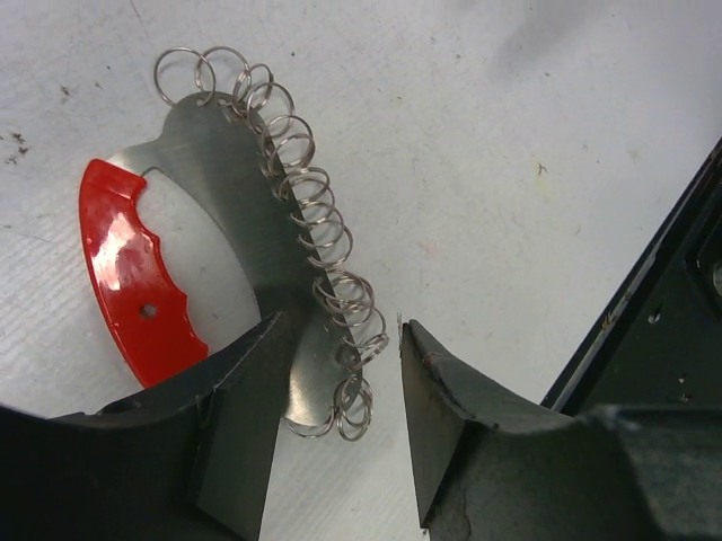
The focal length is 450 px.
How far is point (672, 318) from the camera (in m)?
0.337
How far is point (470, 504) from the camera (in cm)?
6.3
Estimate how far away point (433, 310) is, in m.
0.235
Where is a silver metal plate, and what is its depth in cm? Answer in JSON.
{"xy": [207, 147], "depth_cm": 18.3}
